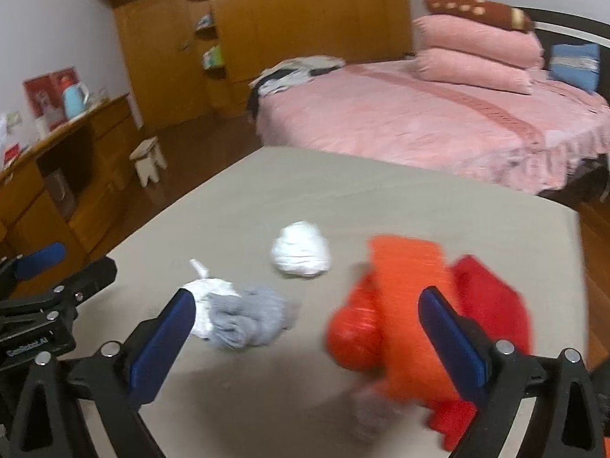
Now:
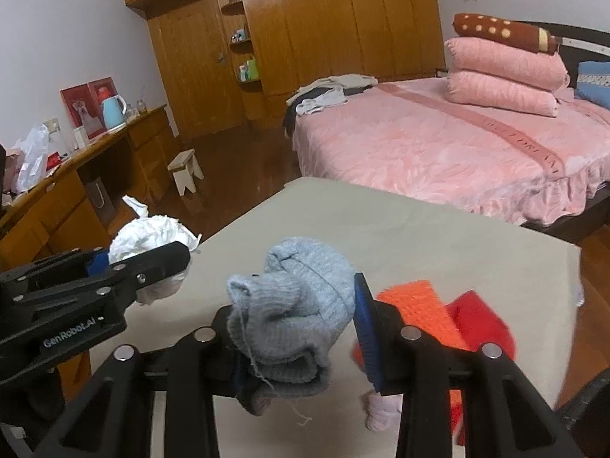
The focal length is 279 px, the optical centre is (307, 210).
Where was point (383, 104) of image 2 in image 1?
[350, 83]
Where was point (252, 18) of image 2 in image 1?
[217, 4]
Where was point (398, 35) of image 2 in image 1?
[366, 20]
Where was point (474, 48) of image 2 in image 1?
[445, 25]
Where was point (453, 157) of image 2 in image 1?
[426, 127]
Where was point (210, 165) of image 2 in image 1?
[174, 155]
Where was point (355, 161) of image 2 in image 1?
[320, 132]
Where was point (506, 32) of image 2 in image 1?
[480, 10]
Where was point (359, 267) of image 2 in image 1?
[329, 233]
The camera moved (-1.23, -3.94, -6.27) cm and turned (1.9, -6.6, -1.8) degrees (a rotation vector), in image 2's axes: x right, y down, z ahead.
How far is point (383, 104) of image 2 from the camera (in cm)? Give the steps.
Same point in image 1: (350, 83)
Lens distortion: too large to triangulate
Depth ≈ 128.9 cm
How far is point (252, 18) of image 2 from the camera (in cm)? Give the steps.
Same point in image 1: (217, 4)
Lens distortion: too large to triangulate
Depth ≈ 244.7 cm
